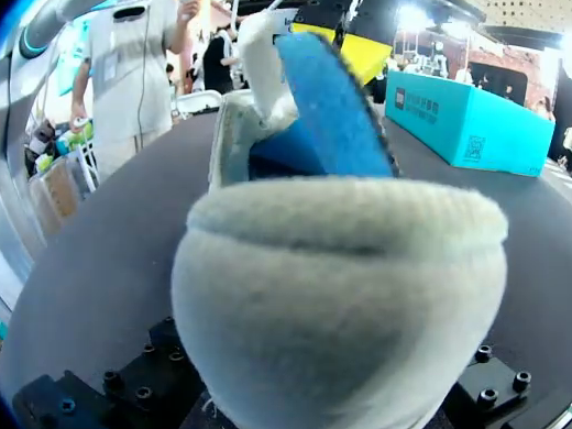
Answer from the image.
[request] I'd like the distance from the camera to the surface at x=142, y=140.
A) 35.3cm
B) 74.6cm
[reply] B)
[request] Guess how far the surface at x=454, y=94 is from the lens.
A) 25.9cm
B) 15.4cm
[reply] A)
[request] Between the surface at x=488, y=134 and the surface at x=420, y=67, which is nearer the lens?
A) the surface at x=420, y=67
B) the surface at x=488, y=134
[reply] B)
[request] Where along the depth axis is the surface at x=146, y=252, counting from the camera?
A) 41.1cm
B) 19.1cm
[reply] B)
[request] quick check: the surface at x=491, y=73 or the surface at x=450, y=162 closer to cam?
A) the surface at x=491, y=73
B) the surface at x=450, y=162
[reply] B)
[request] I want to know how far the surface at x=488, y=134 is from the surface at x=142, y=140.
A) 72.1cm
B) 103.0cm
[reply] B)
